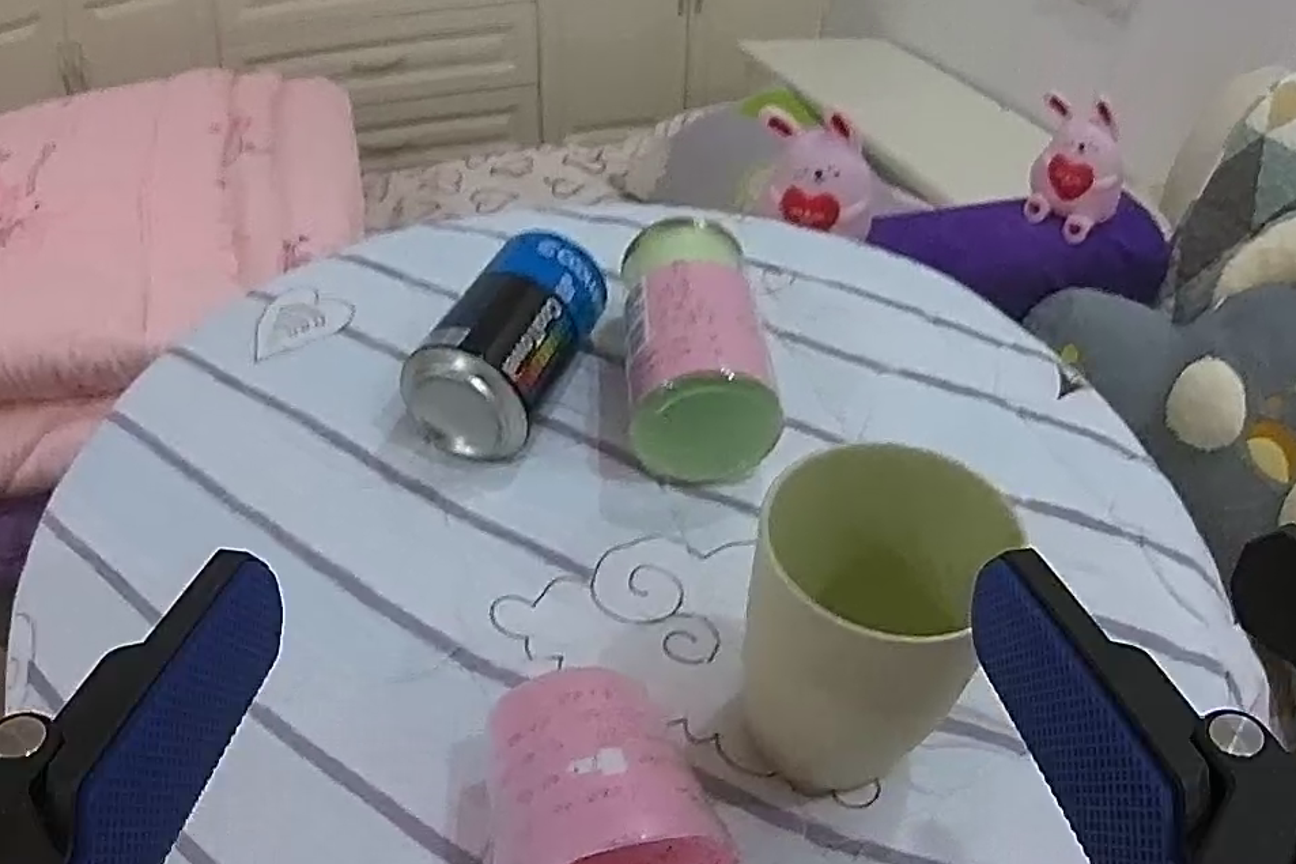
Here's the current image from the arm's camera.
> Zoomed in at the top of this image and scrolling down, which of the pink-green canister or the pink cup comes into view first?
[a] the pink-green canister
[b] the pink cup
[a] the pink-green canister
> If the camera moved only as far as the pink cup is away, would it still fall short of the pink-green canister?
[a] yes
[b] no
[a] yes
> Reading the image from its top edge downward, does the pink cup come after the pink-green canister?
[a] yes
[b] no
[a] yes
